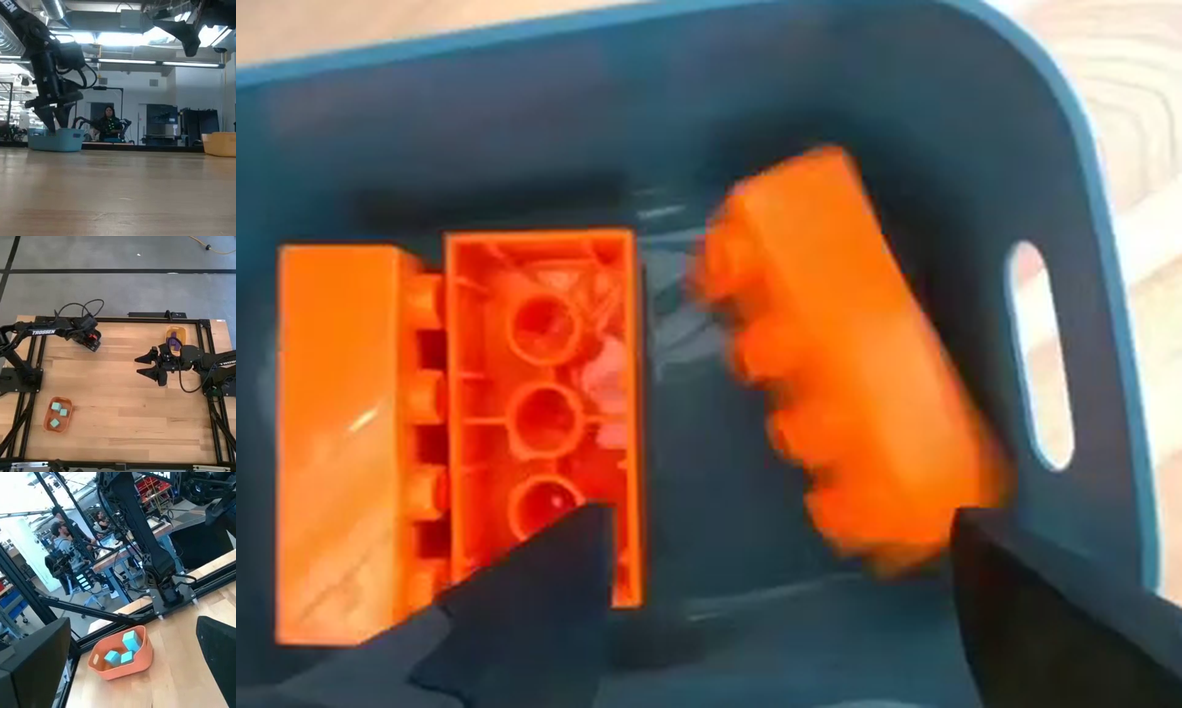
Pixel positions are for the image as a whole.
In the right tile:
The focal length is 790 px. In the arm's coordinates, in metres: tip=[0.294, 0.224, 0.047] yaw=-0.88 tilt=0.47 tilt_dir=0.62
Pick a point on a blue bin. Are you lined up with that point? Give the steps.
Blue bin: at (1073, 184)
Where the gripper would land: (753, 530)
Gap right in the picture ~ 0.041 m
Gap up in the picture ~ 0.050 m
Picture right, in the arm's axes = (cos(yaw), sin(yaw)) = (cos(-0.88), sin(-0.88)) = (0.637, -0.771)
Picture up, in the arm's axes = (-sin(yaw), cos(yaw)) = (0.771, 0.637)
Move = gap right * picture right + gap up * picture up = 0.041 * (0.637, -0.771) + 0.050 * (0.771, 0.637) = (0.065, 0.000) m
New position = tip + move = (0.294, 0.224) + (0.065, 0.000) = (0.359, 0.224) m
Distance to move = sqrt(0.065**2 + 0.000**2) = 0.065 m
Lined up (within 0.02 m)? 0.065 >= 0.02, so no
